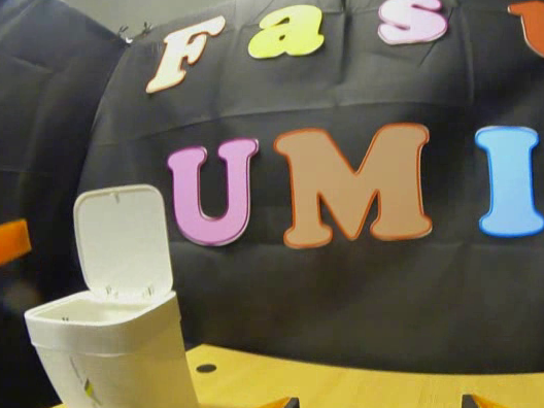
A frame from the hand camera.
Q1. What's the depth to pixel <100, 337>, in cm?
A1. Depth: 32.6 cm.

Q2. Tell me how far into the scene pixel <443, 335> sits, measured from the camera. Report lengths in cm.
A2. I'd say 66.8 cm.

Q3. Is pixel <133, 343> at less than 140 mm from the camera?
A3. nope

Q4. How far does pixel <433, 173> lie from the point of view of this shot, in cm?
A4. Approximately 72.6 cm.

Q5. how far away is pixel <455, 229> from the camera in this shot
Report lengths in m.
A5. Somewhere near 0.689 m.

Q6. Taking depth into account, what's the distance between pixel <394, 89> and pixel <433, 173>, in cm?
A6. Somewhere around 27.0 cm.

